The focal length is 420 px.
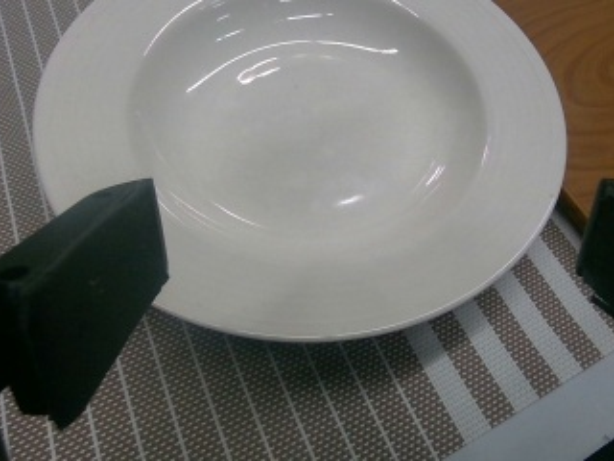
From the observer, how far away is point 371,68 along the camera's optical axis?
0.216 metres

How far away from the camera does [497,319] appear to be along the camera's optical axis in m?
0.164

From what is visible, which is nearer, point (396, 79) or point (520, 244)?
point (520, 244)

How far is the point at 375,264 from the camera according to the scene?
0.491ft

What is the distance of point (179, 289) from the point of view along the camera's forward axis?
14.1cm

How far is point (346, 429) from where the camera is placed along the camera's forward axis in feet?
0.483

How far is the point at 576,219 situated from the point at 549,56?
4.21 inches

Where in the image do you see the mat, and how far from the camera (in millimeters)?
(323, 404), 151 millimeters

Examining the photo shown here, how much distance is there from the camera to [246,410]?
151 millimetres

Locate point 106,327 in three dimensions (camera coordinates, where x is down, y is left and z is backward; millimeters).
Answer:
(16, 33, -72)

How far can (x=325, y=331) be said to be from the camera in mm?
131

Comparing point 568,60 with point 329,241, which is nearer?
point 329,241

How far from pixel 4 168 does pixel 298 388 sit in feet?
0.536

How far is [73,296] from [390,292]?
9.9cm

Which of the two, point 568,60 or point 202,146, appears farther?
point 568,60

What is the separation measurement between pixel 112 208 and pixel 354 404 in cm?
11.4

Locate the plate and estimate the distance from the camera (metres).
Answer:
(304, 160), 0.192 metres

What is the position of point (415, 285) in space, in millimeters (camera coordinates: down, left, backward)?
(19, -38, -141)

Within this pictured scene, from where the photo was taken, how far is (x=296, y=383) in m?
0.154
